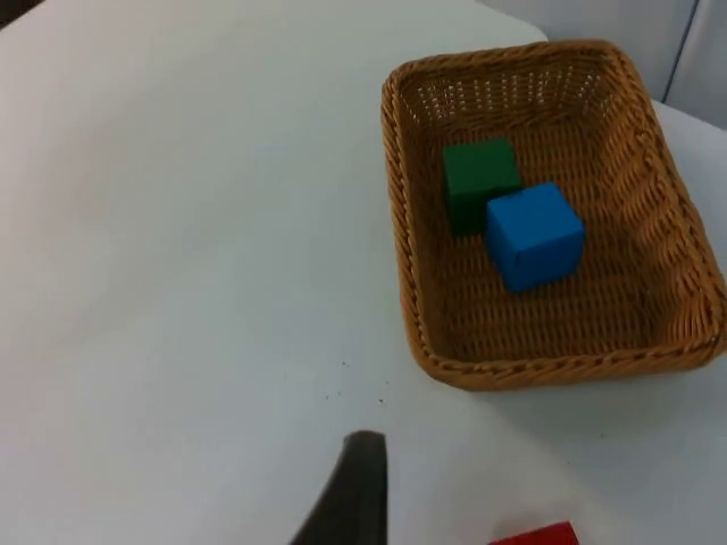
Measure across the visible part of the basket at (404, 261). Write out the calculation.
True size ≈ 19.7 cm
Opposite edges: (393, 232), (688, 198)
Size in pixels = √((688 − 393)² + (232 − 198)²) = 297 px
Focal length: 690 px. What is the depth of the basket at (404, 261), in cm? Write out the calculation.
Depth = focal length × true size / size in pixels = 690 × 19.7 / 297 = 45.8 cm
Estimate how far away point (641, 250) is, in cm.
49.5
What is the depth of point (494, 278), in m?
0.513
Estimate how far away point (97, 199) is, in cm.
61.1
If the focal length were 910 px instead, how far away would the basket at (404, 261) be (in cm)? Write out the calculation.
Depth = focal length × true size / size in pixels = 910 × 19.7 / 297 = 60.4 cm
